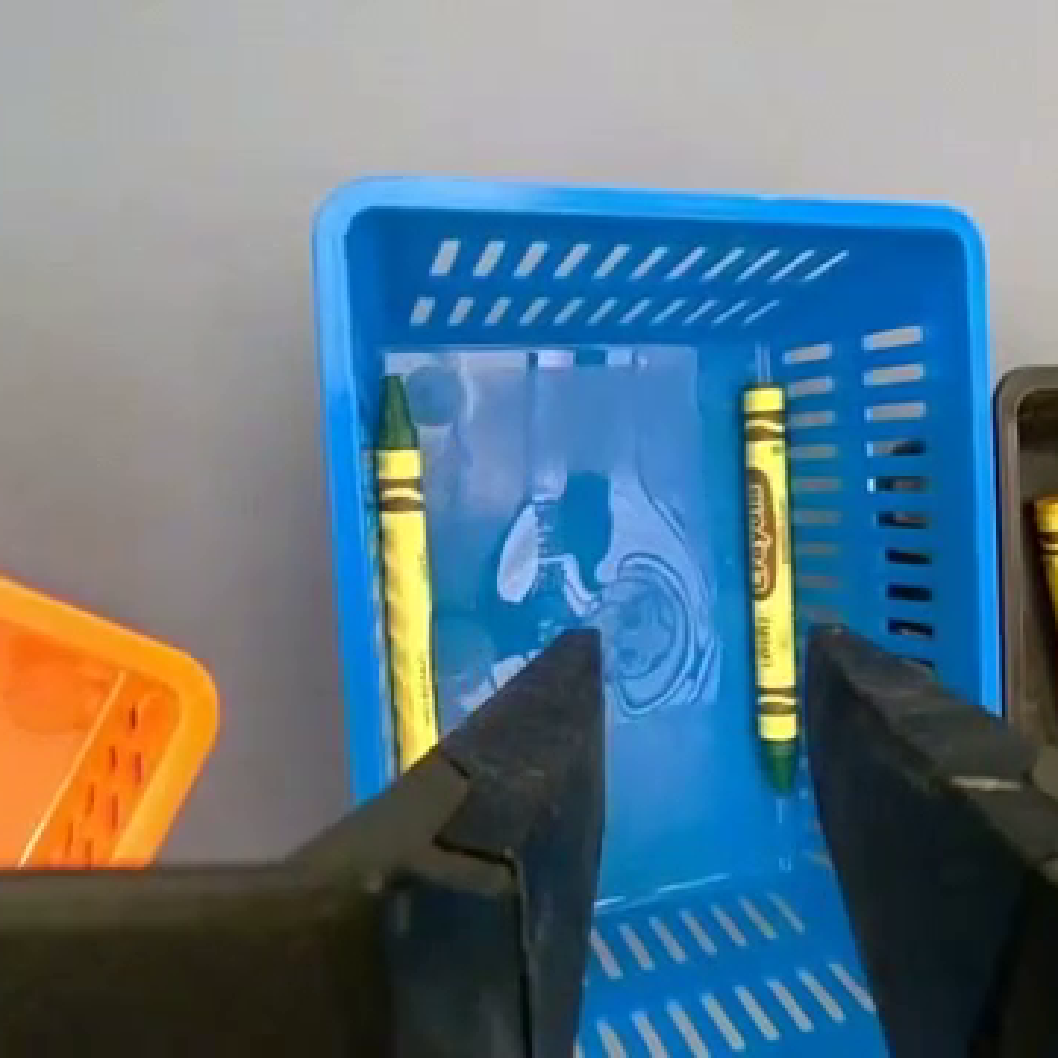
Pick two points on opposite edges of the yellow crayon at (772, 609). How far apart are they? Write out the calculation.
True size ≈ 9.0 cm
Opposite edges: (763, 389), (780, 791)
Apparent size = sqrt((780 - 763)^2 + (791 - 389)^2) = 402 px
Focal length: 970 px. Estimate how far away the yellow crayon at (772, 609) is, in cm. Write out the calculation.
Distance = focal length * true size / apparent size = 970 * 9.0 / 402 = 21.7 cm
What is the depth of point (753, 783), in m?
0.219
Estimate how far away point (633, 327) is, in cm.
19.7
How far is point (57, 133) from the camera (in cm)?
16.7
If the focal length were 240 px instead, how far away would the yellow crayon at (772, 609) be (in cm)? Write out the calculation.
Distance = focal length * true size / apparent size = 240 * 9.0 / 402 = 5.4 cm
